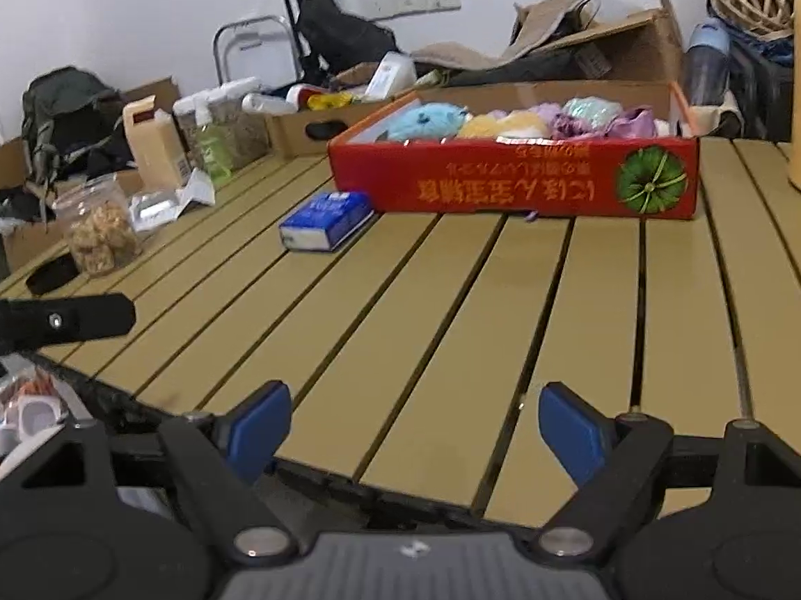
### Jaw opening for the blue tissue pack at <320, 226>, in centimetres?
Approximately 8.0 centimetres.

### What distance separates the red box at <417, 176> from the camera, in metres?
I'd say 0.448 metres.

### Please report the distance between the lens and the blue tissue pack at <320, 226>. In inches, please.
Looks like 16.7 inches.

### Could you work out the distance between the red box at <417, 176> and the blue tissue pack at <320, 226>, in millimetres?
Roughly 95 millimetres.

